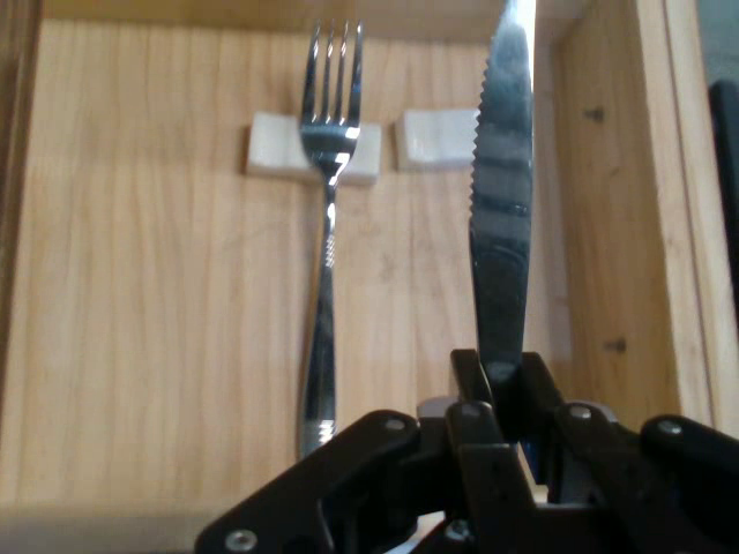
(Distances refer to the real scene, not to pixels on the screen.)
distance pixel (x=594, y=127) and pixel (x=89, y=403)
31 centimeters
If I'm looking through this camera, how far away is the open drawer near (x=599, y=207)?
39 centimeters
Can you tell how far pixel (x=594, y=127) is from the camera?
40 centimeters
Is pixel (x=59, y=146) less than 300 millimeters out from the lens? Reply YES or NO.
NO
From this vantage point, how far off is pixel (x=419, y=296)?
40 centimeters
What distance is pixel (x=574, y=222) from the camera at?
41 centimeters
